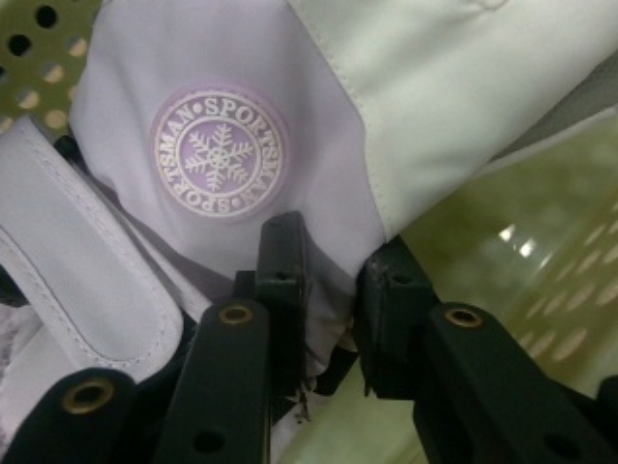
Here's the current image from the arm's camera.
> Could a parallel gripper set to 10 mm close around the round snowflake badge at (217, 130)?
No.
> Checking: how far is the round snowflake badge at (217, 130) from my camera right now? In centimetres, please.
I'd say 8.7 cm.
